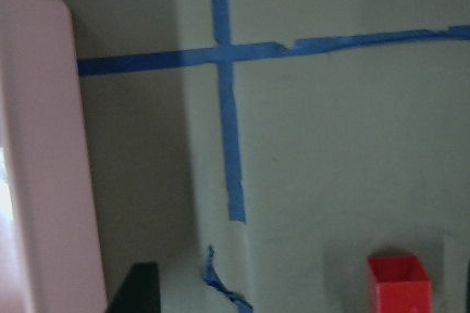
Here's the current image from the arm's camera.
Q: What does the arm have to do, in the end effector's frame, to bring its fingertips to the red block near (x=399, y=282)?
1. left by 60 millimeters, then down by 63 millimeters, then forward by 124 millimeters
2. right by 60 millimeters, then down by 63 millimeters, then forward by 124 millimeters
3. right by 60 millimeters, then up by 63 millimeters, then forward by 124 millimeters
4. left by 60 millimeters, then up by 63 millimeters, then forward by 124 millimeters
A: 2
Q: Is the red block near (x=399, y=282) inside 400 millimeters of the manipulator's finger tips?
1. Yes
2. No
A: 1
